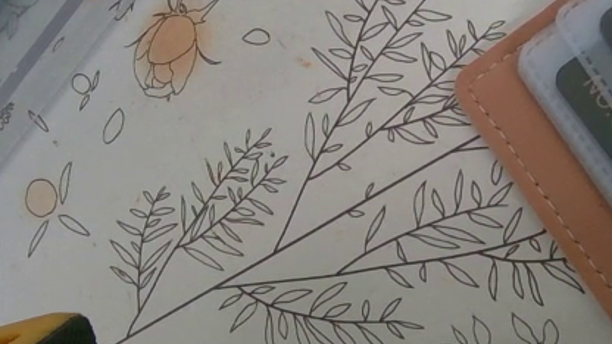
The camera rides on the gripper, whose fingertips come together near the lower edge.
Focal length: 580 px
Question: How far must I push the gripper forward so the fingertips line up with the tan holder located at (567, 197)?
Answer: 1.6cm

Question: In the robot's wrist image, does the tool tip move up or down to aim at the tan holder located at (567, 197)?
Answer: Up

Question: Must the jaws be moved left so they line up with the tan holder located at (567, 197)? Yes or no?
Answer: No

